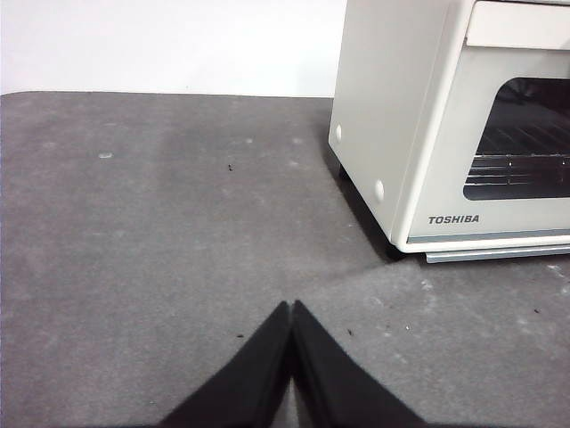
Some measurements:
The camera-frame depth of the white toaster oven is 25 centimetres.
